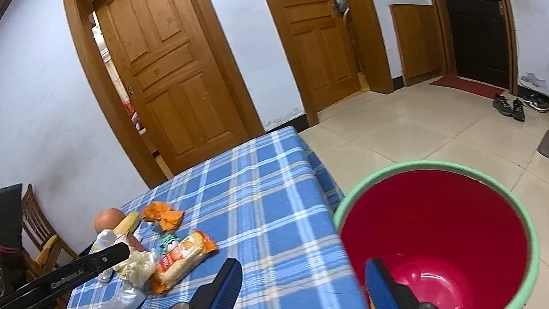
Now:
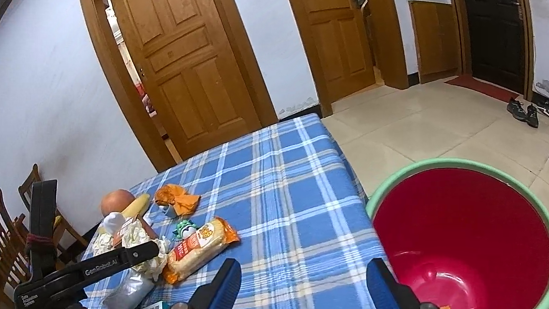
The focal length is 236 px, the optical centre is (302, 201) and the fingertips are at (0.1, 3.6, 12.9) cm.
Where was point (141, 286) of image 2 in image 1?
[135, 298]
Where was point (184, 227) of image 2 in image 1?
[169, 241]
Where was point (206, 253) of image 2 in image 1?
[188, 263]
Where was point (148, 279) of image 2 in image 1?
[140, 291]
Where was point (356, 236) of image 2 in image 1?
[320, 242]
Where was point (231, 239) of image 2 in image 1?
[210, 248]
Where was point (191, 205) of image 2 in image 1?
[176, 220]
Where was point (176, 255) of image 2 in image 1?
[162, 267]
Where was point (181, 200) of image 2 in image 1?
[167, 216]
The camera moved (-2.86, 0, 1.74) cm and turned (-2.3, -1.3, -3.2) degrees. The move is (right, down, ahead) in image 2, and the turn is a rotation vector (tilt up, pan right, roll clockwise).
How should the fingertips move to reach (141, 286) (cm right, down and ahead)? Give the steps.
Match in image 1: (135, 298)
Lens distortion: too large to triangulate
Depth by eye ~ 20.5 cm
Right of the camera ~ -18.0 cm
Down from the camera ~ 9.5 cm
From the fingertips = (right, down, depth) - fingertips = (-18.0, 9.5, 20.5) - (0.1, 3.6, 12.9) = (-18.1, 5.9, 7.6) cm
Between the fingers? no
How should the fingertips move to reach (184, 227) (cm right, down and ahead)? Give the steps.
Match in image 1: (169, 241)
Lens distortion: too large to triangulate
Depth by eye ~ 26.2 cm
Right of the camera ~ -14.5 cm
Down from the camera ~ 3.1 cm
From the fingertips = (right, down, depth) - fingertips = (-14.5, 3.1, 26.2) - (0.1, 3.6, 12.9) = (-14.6, -0.5, 13.3) cm
Between the fingers? no
